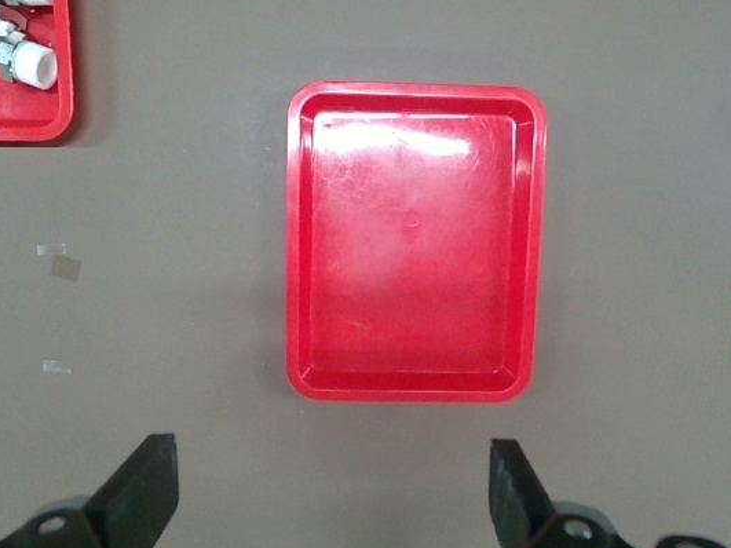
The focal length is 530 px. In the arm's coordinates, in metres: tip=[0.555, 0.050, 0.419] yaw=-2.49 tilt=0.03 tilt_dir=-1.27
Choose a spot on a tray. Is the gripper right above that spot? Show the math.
Tray: at (412, 241)
Where the gripper would land: (355, 278)
Gap right in the picture ≈ 0.061 m
Gap up in the picture ≈ 0.039 m
Picture right, in the arm's axes = (cos(yaw), sin(yaw)) = (cos(-2.49), sin(-2.49)) = (-0.795, -0.606)
Picture up, in the arm's axes = (-sin(yaw), cos(yaw)) = (0.606, -0.795)
Move = gap right * picture right + gap up * picture up = 0.061 * (-0.795, -0.606) + 0.039 * (0.606, -0.795) = (-0.025, -0.068) m
Target = tip + move = (0.555, 0.050) + (-0.025, -0.068) = (0.530, -0.018) m
Length of the move = sqrt((-0.025)^2 + (-0.068)^2) = 0.072 m
Lined up (within 0.02 m)? 0.072 >= 0.02, so no
